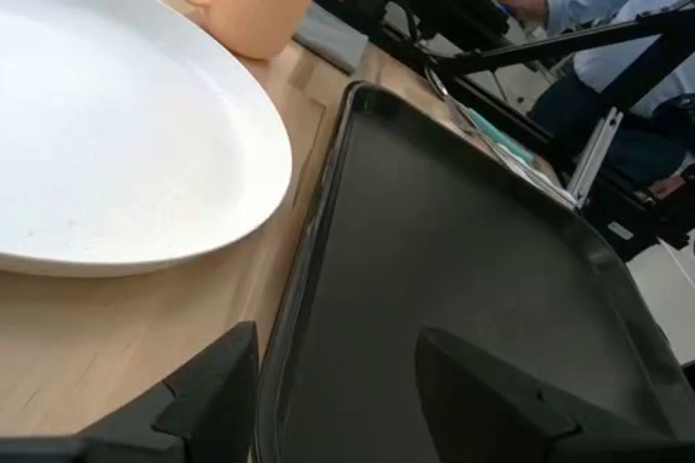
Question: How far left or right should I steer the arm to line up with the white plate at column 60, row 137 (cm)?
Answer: 11 centimeters to the left

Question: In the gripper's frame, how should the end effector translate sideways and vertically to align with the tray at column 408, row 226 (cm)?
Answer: 6 centimeters to the right, 3 centimeters down

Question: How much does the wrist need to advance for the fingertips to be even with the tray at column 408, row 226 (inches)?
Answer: 8 inches

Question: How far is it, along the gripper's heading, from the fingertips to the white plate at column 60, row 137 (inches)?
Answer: 4 inches

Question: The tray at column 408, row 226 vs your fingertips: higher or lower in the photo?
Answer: higher

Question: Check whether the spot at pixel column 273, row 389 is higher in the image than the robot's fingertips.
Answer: no

